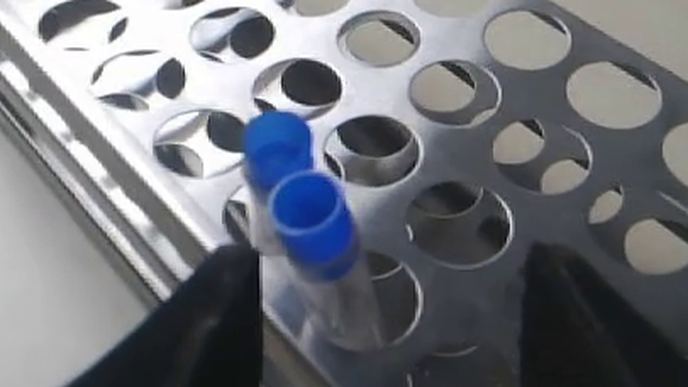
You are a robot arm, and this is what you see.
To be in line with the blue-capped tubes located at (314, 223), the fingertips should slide 1.2 centimeters left.
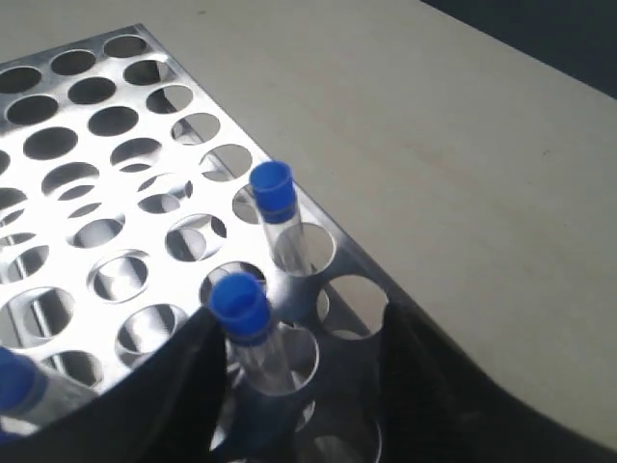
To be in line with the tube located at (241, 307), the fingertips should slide 1.4 centimeters left.
